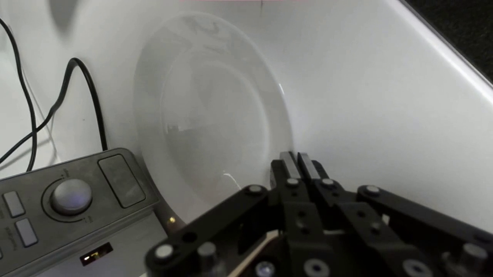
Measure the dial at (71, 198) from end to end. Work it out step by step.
True size ≈ 3.2 cm
Endpoints: (71, 179), (71, 215)
Size in pixels = 215 − 179 = 36 px
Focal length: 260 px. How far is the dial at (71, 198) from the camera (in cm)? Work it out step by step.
Depth = focal length × true size / size in pixels = 260 × 3.2 / 36 = 23.1 cm
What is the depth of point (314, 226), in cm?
8.8
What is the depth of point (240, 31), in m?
0.186
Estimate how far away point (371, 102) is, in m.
0.146
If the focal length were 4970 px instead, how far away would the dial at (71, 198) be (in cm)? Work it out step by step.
Depth = focal length × true size / size in pixels = 4970 × 3.2 / 36 = 441.8 cm
